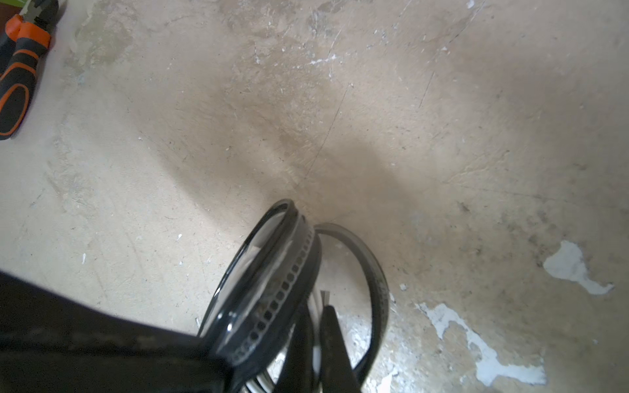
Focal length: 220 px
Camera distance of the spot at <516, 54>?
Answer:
14.2 centimeters or so.
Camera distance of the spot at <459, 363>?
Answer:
12.9 centimeters or so.
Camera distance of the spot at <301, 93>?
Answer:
17.1 centimeters or so.
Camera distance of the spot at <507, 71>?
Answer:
14.2 centimeters or so.
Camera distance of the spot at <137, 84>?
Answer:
21.0 centimeters or so.
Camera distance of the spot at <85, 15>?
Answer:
23.9 centimeters or so.
